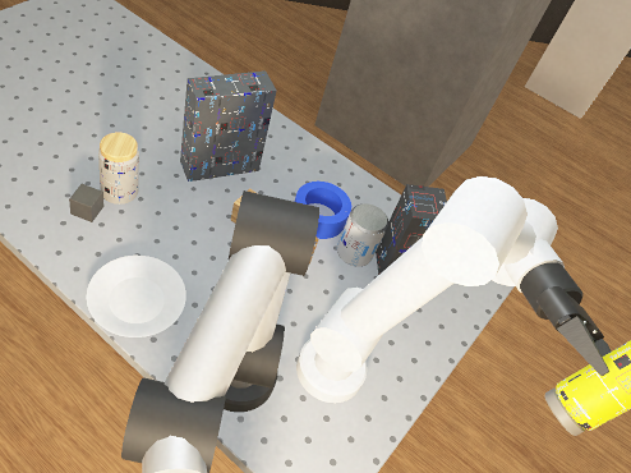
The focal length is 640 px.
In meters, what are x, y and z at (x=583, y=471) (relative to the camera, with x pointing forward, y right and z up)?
(2.170, 0.861, -0.759)

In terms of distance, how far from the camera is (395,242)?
3.889ft

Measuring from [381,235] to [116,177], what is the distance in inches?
19.89

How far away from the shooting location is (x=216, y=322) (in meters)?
0.787

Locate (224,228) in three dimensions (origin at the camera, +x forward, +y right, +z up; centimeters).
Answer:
(125.2, -18.1, 1.6)

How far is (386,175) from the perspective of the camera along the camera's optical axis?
286.3cm

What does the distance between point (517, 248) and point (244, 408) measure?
48.2 centimetres

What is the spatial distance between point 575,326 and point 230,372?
0.416 metres

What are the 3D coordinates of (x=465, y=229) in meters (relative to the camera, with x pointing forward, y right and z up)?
(0.700, 0.159, 0.008)

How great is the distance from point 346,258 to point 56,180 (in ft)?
1.952

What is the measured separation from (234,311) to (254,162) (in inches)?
23.84

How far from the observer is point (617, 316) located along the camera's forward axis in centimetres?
263.6

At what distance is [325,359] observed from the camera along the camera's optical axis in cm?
99.9

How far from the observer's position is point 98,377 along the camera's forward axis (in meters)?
1.973

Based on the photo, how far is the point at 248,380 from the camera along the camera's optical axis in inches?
37.92

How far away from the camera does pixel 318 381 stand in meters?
1.049

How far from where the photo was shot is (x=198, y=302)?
1.131 m
